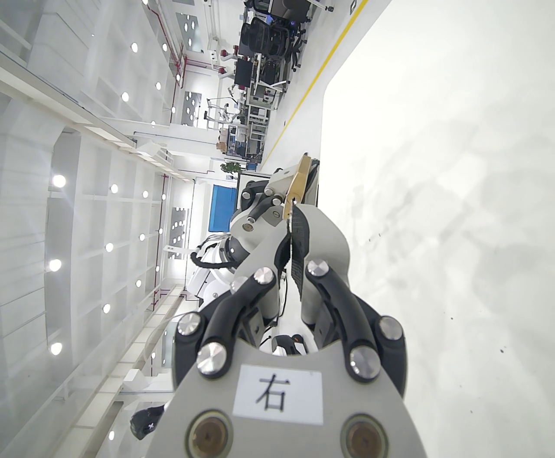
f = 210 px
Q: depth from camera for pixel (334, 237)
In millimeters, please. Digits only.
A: 98
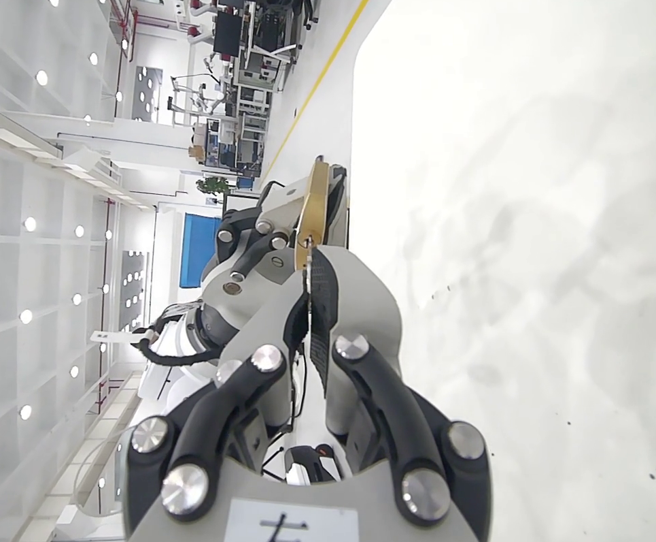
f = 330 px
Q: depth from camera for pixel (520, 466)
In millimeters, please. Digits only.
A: 215
